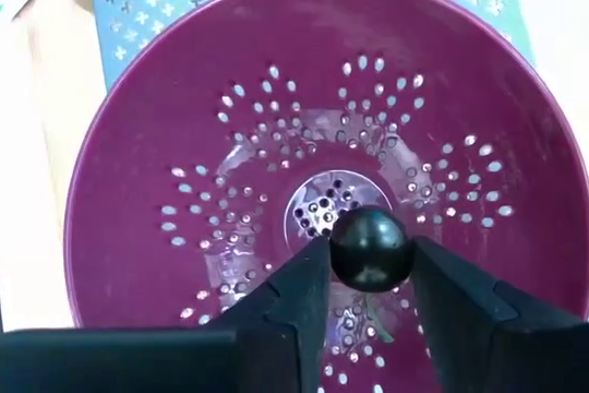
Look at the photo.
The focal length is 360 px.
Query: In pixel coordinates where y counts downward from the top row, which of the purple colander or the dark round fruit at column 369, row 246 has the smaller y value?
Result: the purple colander
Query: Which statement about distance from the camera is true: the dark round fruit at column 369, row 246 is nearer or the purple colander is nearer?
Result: the dark round fruit is nearer
